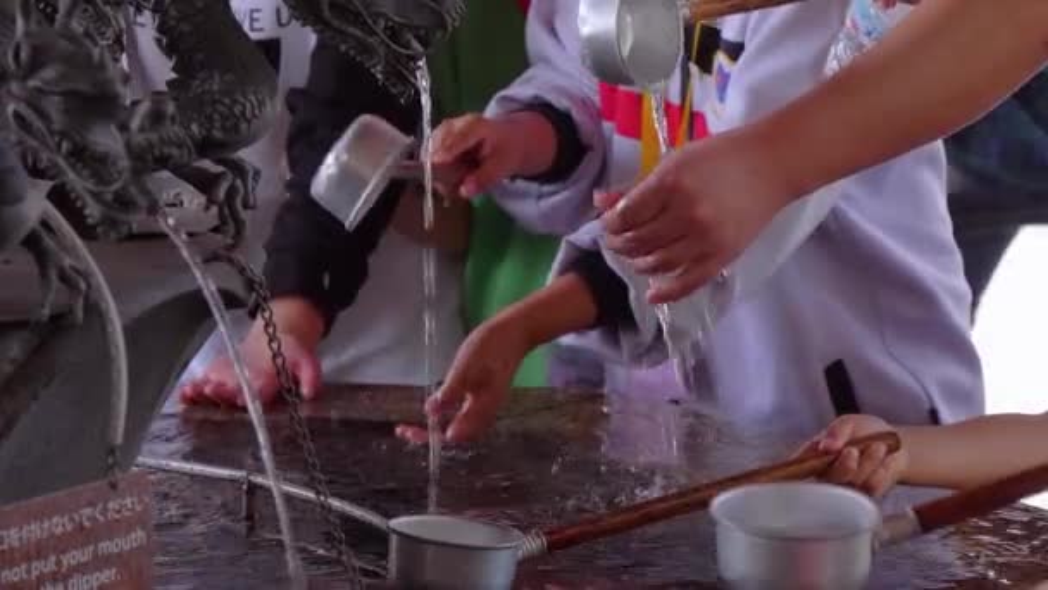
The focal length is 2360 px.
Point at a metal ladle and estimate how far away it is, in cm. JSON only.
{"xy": [369, 169], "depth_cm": 196.9}
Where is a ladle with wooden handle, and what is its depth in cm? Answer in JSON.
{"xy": [686, 499], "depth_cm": 167.4}
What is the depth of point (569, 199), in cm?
241.4
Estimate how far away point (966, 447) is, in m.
1.89
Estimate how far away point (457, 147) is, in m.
2.21
